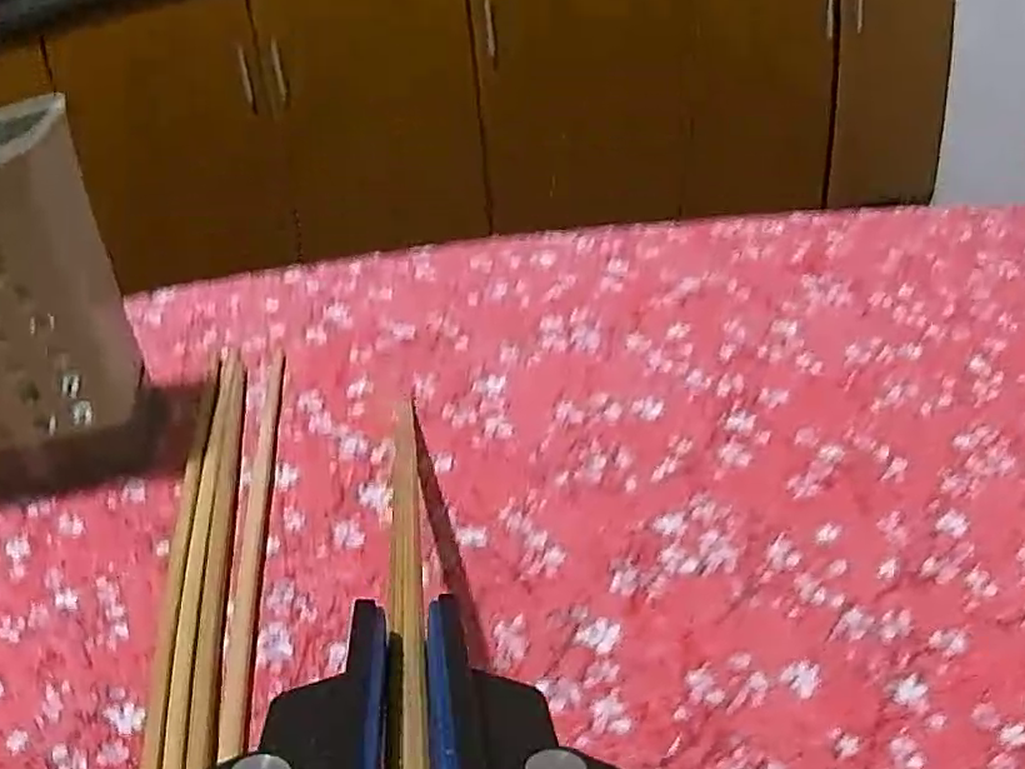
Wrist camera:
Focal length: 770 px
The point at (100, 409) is 3.1 cm above the table.
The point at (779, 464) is 0.0 cm above the table.
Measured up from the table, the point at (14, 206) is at 12.1 cm.
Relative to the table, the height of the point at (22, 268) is 9.8 cm.
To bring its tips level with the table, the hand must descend 8.1 cm.
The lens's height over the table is 19.1 cm.
